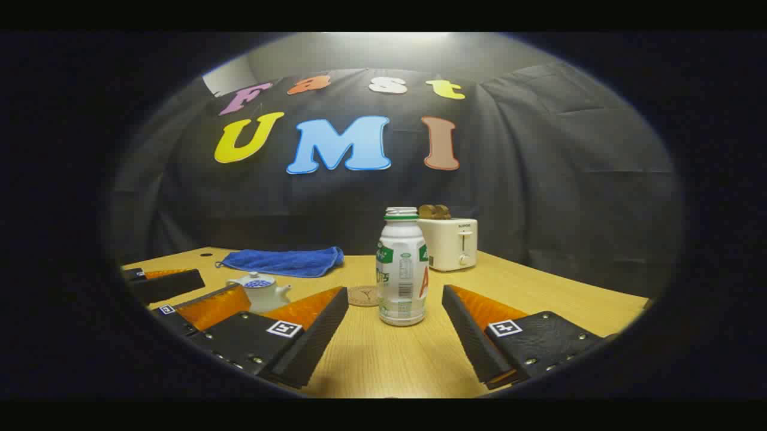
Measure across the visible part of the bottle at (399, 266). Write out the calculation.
True size ≈ 6.4 cm
Endpoints: (376, 266), (427, 266)
Size in pixels = 427 - 376 = 51 px
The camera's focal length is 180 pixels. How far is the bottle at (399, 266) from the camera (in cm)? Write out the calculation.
Depth = focal length · true size / size in pixels = 180 · 6.4 / 51 = 22.6 cm
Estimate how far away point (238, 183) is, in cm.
49.6
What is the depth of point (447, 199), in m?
0.648
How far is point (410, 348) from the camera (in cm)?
17.6
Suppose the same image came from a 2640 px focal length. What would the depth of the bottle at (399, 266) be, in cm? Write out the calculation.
Depth = focal length · true size / size in pixels = 2640 · 6.4 / 51 = 331.3 cm
